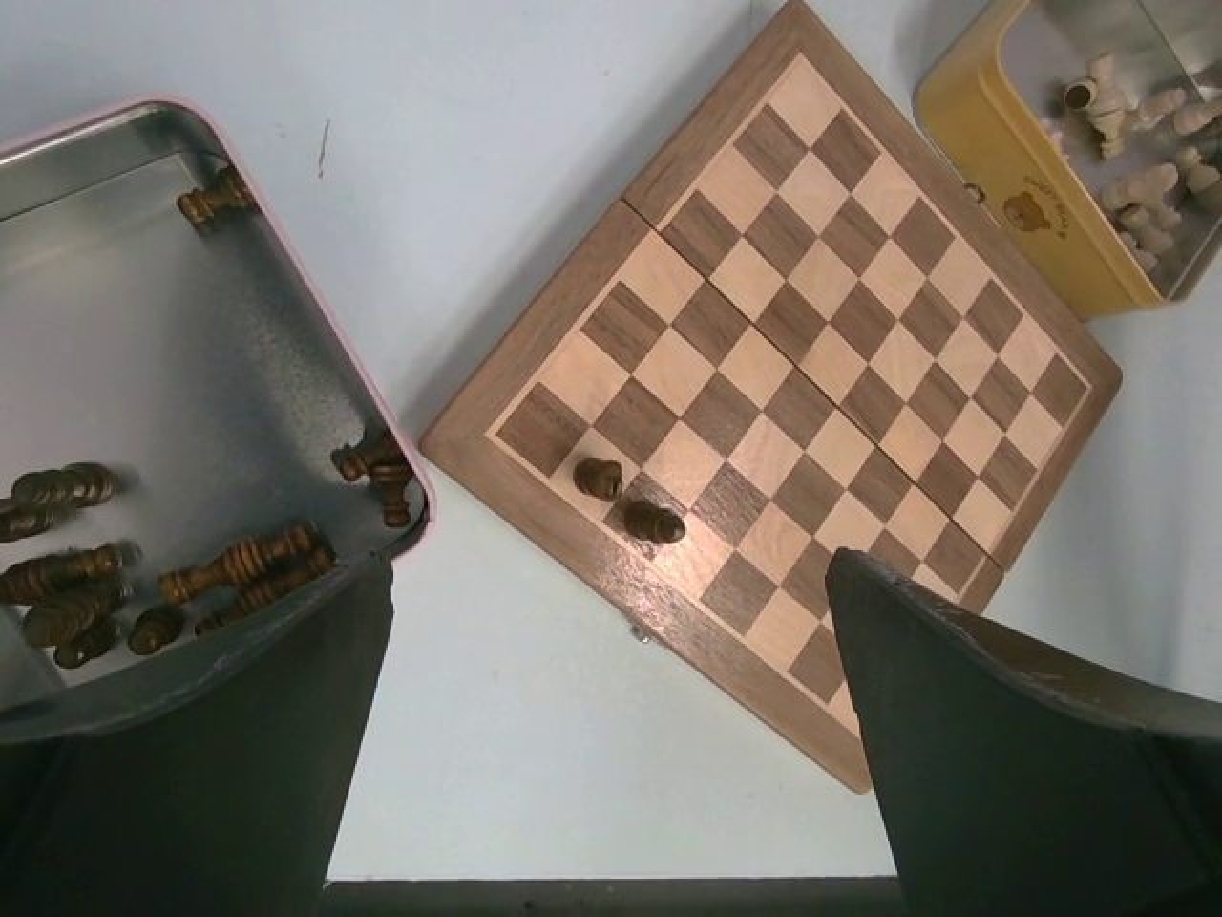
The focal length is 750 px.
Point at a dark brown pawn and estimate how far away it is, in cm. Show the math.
Position in the image: (159, 625)
Edge pixels: (128, 645), (183, 611)
Span in pixels = √((183 − 128)² + (645 − 611)²) = 65 px
Physical span ≈ 2.4 cm
Depth = focal length × physical span ÷ span in pixels = 750 × 2.4 ÷ 65 = 27.7 cm
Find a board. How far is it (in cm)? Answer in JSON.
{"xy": [816, 362], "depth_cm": 36.3}
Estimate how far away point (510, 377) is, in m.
0.32
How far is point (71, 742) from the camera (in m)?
0.06
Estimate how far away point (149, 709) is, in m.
0.07
